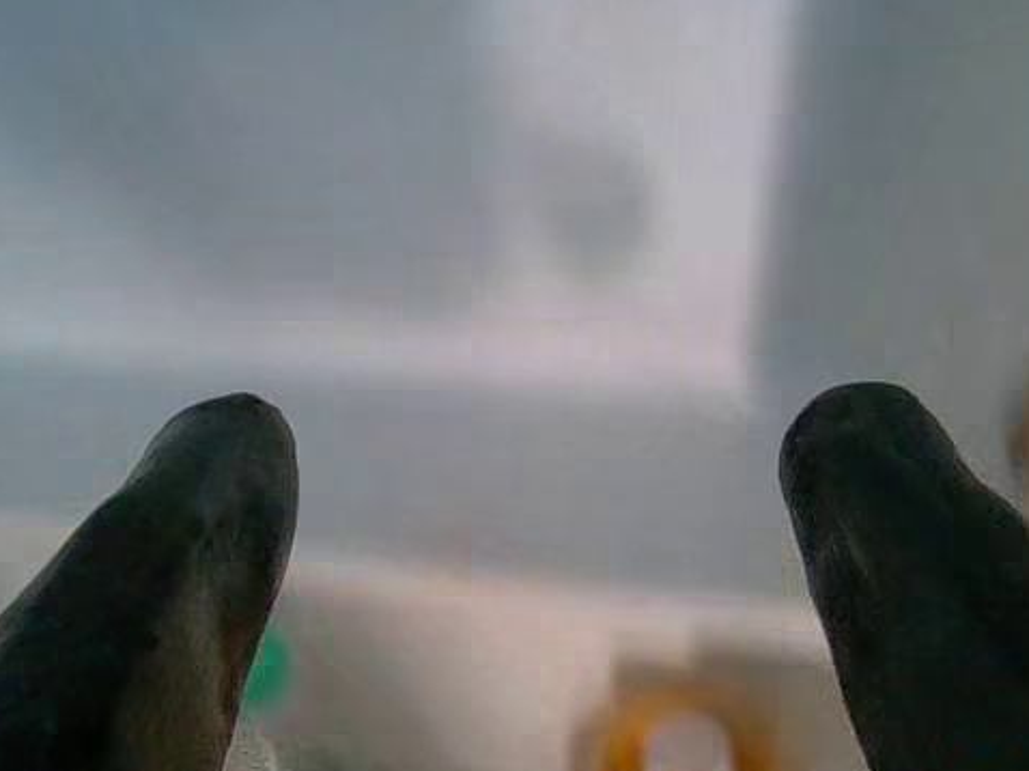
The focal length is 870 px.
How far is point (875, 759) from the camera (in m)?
0.08
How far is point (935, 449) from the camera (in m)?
0.08
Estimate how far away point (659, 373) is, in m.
0.19
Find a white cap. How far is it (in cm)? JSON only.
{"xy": [689, 748], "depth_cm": 26.6}
